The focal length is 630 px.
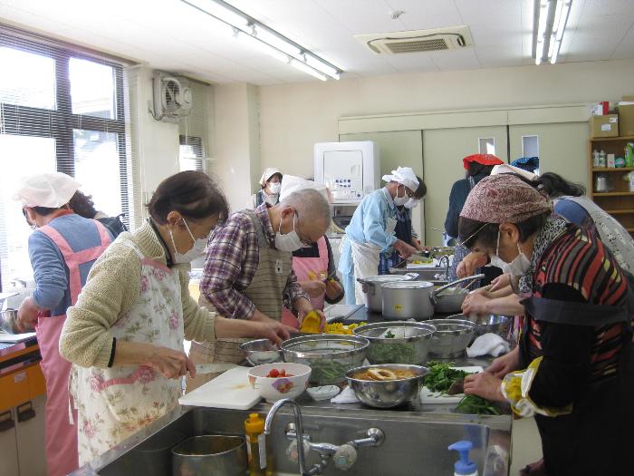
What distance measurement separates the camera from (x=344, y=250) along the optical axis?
5.36 metres

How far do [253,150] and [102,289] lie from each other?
5.96 metres

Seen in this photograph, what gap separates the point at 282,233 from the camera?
2453 mm

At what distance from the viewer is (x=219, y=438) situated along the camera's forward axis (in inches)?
68.2

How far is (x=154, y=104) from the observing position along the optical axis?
20.1 ft

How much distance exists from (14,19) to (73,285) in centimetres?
253

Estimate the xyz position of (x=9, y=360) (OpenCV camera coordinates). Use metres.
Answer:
(-1.51, 0.60, 3.08)

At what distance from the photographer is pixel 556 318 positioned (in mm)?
1394

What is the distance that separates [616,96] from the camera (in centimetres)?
668

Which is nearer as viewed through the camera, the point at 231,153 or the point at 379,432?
the point at 379,432

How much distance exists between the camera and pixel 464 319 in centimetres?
242

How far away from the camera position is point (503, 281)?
2686 millimetres

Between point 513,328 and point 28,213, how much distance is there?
7.92 feet

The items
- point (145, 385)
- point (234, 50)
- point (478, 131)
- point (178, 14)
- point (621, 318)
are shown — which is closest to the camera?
point (621, 318)

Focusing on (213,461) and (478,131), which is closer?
(213,461)

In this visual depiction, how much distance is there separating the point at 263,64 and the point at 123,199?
6.40 feet

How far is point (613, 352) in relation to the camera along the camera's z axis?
1.45 metres

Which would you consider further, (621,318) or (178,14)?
(178,14)

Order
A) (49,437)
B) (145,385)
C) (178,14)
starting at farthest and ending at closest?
(178,14) → (49,437) → (145,385)

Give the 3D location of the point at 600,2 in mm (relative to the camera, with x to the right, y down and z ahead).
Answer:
(2084, -1734, 4609)

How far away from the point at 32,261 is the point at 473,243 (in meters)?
2.11

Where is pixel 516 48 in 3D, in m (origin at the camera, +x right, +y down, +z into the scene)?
(1.92, -1.82, 6.02)

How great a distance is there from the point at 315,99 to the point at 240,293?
5.42 m
